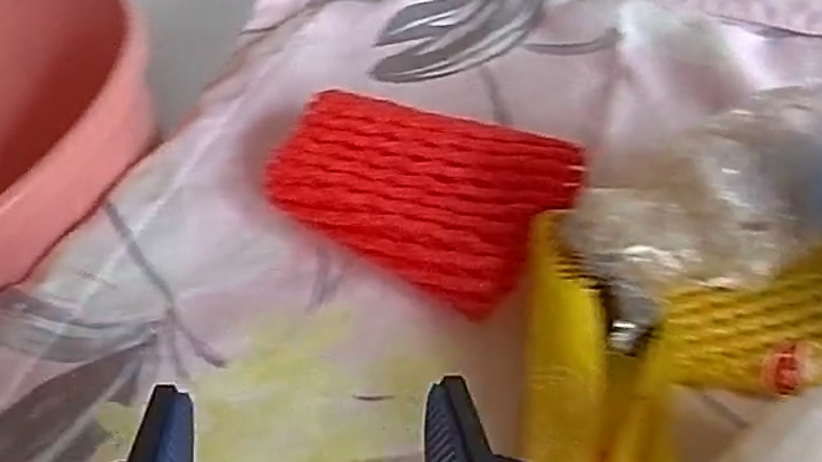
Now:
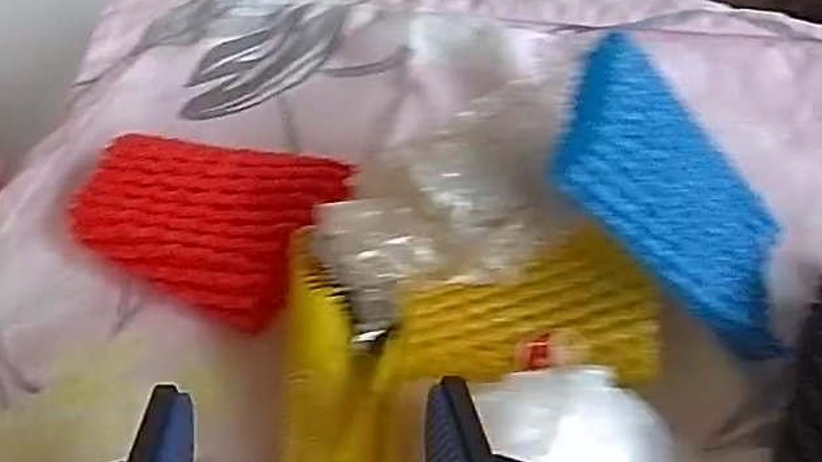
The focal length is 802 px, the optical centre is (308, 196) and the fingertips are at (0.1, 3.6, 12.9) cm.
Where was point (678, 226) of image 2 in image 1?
out of view
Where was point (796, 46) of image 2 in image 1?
out of view
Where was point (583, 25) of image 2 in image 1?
[793, 30]
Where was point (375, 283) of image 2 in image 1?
[636, 279]
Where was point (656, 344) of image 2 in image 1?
out of view
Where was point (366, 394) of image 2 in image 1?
[633, 397]
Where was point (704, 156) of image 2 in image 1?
out of view
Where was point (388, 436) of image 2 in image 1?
[659, 443]
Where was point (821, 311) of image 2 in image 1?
out of view
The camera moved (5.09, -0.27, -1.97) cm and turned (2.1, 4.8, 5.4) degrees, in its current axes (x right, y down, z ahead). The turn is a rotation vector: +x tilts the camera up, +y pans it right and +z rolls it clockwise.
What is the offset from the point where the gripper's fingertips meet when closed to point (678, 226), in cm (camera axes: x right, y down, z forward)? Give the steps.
Same point in image 1: out of view, so can't triangulate
Estimated depth ~ 18.4 cm
Right of the camera ~ 9.2 cm
Down from the camera ~ 0.8 cm
From the fingertips = (right, down, depth) - fingertips = (9.2, 0.8, 18.4) - (0.1, 3.6, 12.9) = (9.1, -2.8, 5.5) cm
Between the fingers? no
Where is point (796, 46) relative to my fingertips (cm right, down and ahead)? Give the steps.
Same point in image 1: out of view, so can't triangulate
Estimated depth ~ 26.4 cm
Right of the camera ~ 18.9 cm
Down from the camera ~ -5.8 cm
From the fingertips = (right, down, depth) - fingertips = (18.9, -5.8, 26.4) - (0.1, 3.6, 12.9) = (18.8, -9.4, 13.5) cm
Between the fingers? no
